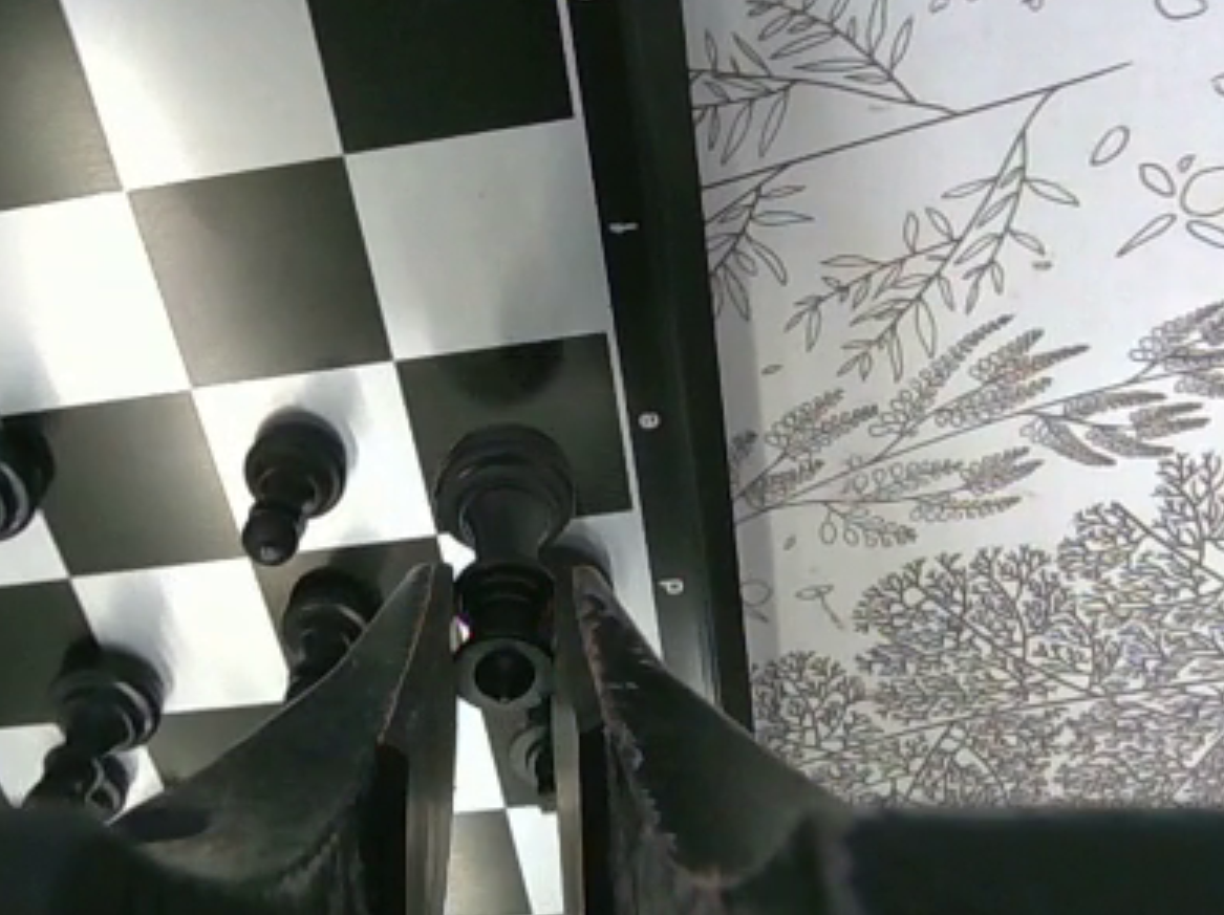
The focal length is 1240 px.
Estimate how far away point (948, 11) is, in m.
0.170
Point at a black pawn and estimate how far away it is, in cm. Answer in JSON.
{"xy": [294, 470], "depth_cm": 18.6}
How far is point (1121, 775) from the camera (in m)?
0.243
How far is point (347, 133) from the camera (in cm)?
16.6
